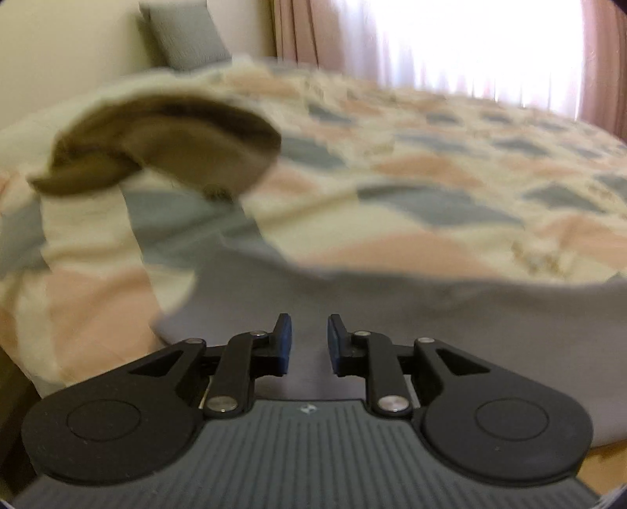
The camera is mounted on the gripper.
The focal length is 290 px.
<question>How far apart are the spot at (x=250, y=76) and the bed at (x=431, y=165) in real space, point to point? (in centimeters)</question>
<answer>around 56.6 centimeters</answer>
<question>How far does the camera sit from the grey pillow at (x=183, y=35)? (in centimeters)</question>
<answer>around 88.4 centimeters</answer>
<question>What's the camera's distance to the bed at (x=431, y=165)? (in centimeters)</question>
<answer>around 43.1 centimeters</answer>
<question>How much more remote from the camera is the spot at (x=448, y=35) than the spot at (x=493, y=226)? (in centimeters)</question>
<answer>around 100.8 centimeters</answer>
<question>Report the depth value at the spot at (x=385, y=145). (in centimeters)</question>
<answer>around 50.8 centimeters</answer>
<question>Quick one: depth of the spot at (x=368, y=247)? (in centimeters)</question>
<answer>around 25.3 centimeters</answer>
